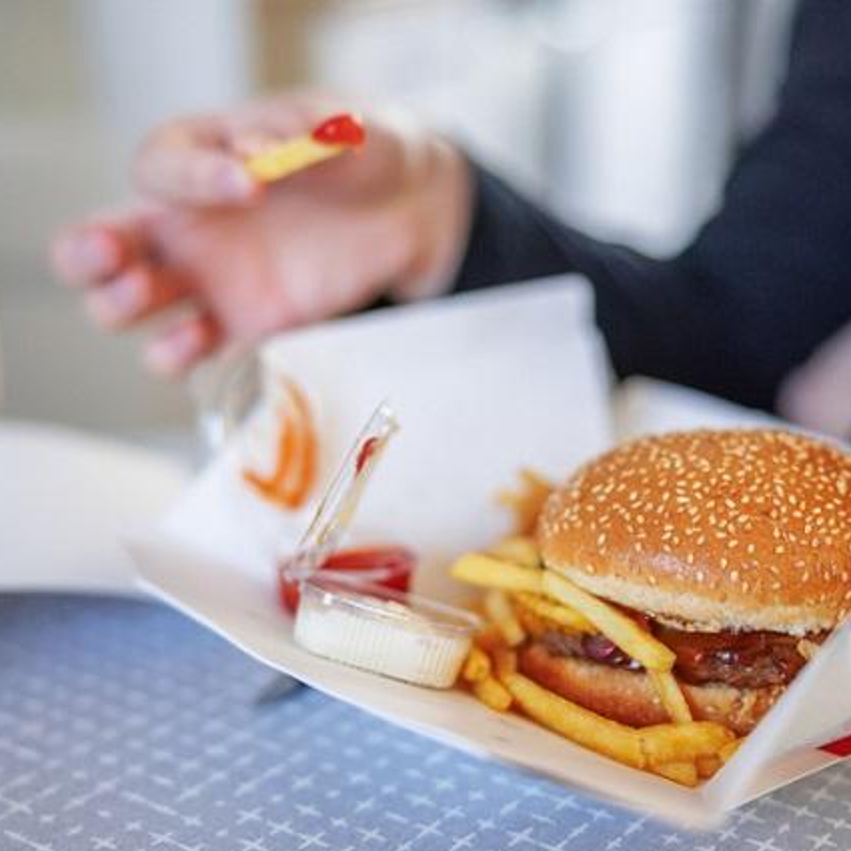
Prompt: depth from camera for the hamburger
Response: 50.3 centimetres.

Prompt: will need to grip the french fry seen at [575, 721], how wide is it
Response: 0.9 centimetres.

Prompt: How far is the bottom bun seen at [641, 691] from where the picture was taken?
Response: 51.3 centimetres.

